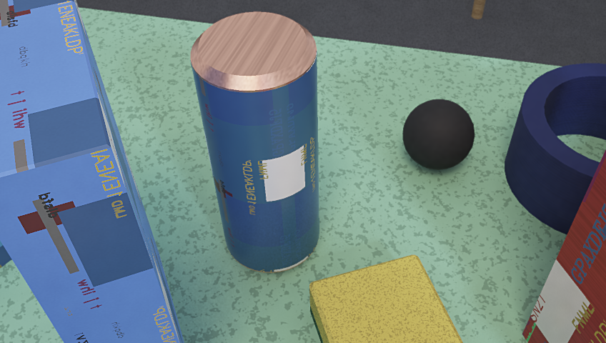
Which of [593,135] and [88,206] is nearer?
[88,206]

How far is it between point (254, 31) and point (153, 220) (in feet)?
0.498

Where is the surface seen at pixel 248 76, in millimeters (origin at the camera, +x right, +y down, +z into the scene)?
(-21, -37, 248)

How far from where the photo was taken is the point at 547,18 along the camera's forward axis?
1.644 meters

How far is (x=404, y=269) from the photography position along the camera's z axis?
1.026 feet

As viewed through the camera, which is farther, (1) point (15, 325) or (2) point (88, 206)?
(1) point (15, 325)

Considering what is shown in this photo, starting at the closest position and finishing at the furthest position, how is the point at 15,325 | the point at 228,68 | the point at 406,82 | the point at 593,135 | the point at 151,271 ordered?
the point at 151,271, the point at 228,68, the point at 15,325, the point at 593,135, the point at 406,82

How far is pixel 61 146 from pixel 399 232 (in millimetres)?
232

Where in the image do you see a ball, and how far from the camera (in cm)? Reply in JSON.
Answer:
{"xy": [438, 134], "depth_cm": 36.3}

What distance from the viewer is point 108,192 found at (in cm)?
17.7

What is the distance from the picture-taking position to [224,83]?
0.250 m

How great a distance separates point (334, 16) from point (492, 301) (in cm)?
142.8

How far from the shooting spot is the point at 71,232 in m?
0.182

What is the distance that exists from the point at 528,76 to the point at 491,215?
0.136 meters

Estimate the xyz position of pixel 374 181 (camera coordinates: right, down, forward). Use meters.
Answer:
(0.044, 0.006, 0.388)

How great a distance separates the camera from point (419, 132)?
0.368 metres

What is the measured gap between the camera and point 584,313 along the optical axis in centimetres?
26.0

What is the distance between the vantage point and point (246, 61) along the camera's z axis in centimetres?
25.5
